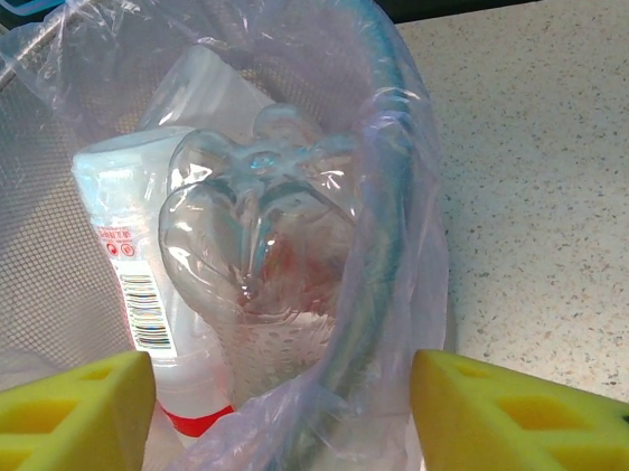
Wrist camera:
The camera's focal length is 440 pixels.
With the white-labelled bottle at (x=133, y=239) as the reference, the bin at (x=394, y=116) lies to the right in the picture.
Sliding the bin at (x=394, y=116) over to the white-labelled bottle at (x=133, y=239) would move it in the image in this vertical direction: down.
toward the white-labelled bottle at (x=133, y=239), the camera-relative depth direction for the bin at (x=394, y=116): farther
